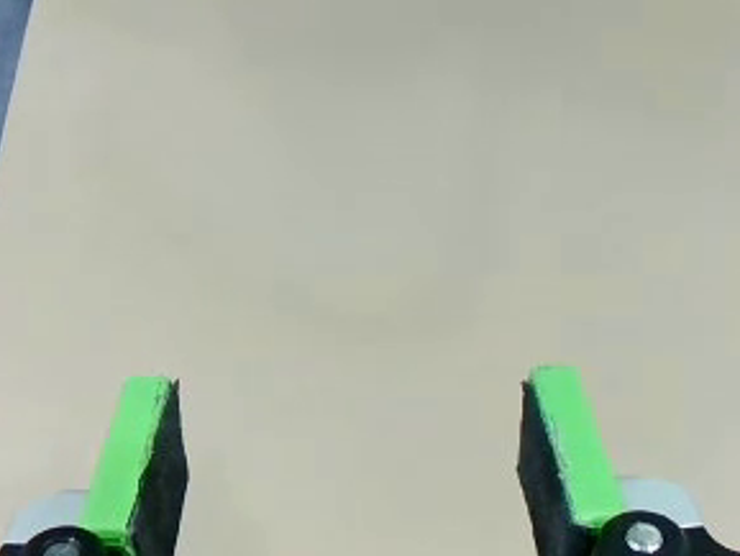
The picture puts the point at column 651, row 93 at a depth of 0.481 m.
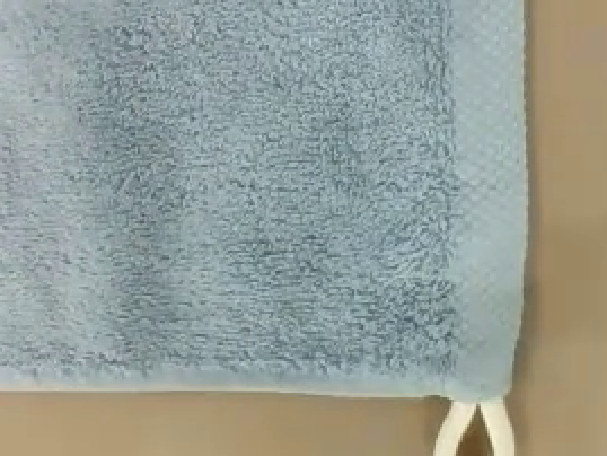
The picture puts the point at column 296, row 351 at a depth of 0.211 m.
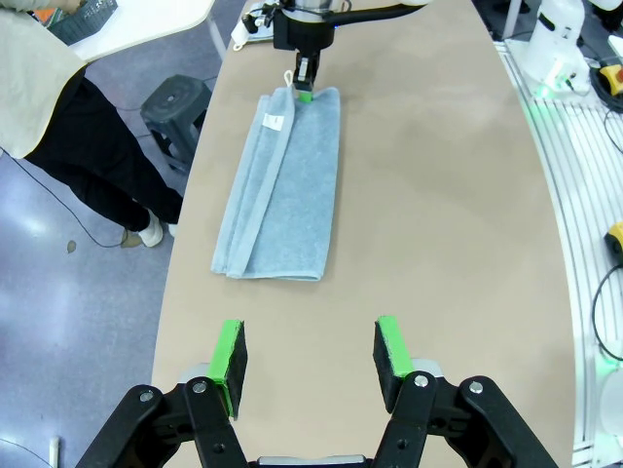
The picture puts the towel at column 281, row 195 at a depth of 0.526 m.
